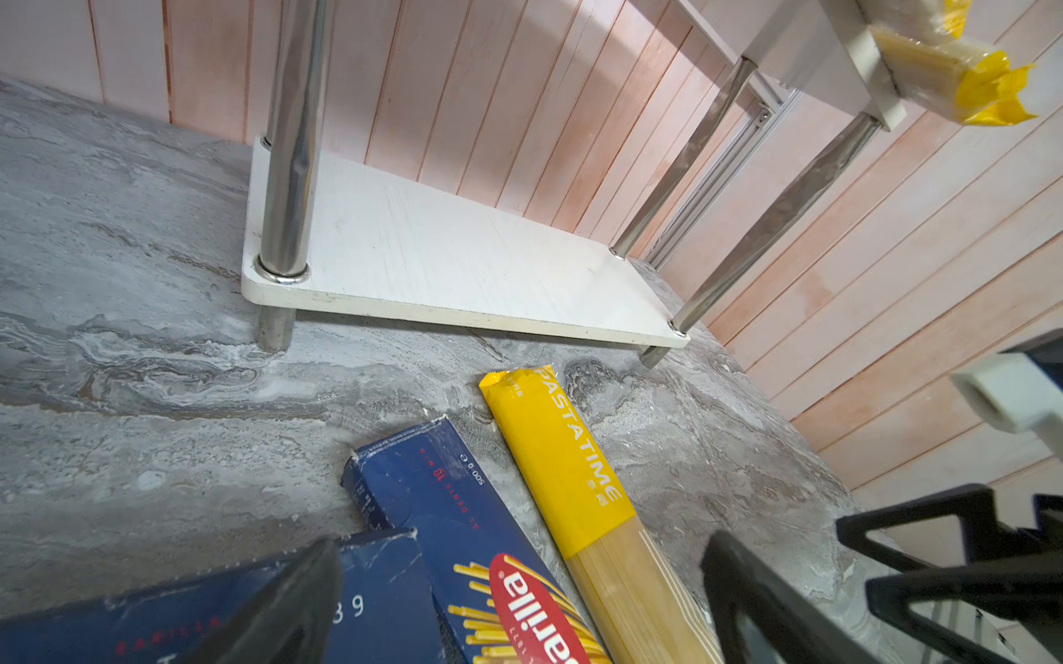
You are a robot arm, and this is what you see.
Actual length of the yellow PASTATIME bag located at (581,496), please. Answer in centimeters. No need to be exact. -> 15 centimetres.
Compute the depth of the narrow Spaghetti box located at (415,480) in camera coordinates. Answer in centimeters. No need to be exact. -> It's 22 centimetres away.
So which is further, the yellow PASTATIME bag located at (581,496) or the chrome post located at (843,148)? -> The farther one is the chrome post.
